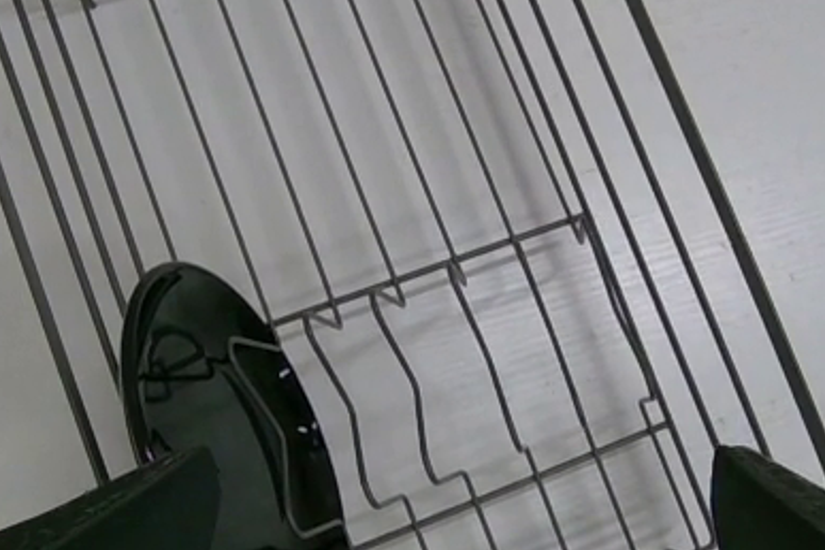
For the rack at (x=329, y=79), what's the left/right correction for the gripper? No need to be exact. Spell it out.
Left three inches
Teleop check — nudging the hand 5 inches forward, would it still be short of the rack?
Yes
